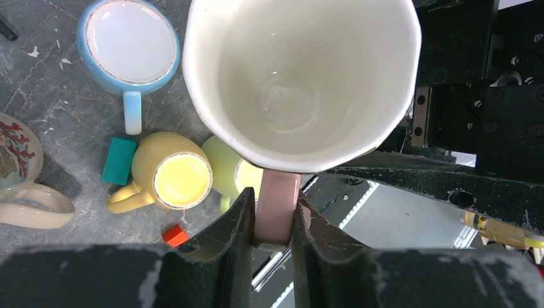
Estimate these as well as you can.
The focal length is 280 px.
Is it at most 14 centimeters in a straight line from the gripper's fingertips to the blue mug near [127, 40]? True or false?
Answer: False.
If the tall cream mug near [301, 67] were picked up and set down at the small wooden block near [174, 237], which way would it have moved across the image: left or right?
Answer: Left.
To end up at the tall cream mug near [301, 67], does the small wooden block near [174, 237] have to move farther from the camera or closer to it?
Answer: Closer.
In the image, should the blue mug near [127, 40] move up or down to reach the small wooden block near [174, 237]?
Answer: Down.
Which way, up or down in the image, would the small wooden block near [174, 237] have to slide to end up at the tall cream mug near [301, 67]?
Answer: Up.
